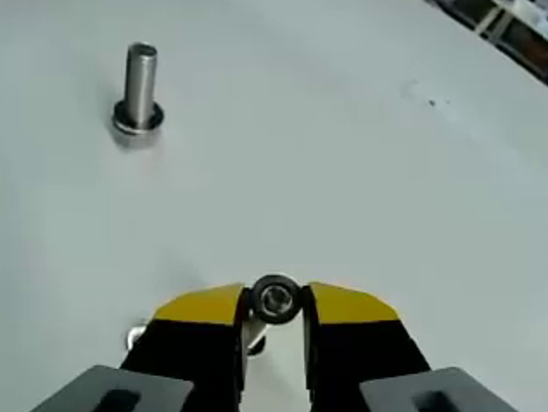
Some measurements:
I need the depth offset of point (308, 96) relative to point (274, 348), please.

6.0 in.

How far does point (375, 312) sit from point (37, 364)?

5.7 in.

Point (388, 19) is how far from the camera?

22.5 in.

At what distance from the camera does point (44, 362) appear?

5.2 in.

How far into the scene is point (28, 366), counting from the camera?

5.0 in.

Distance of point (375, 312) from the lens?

3.6 in.

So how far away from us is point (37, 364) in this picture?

5.1 in.

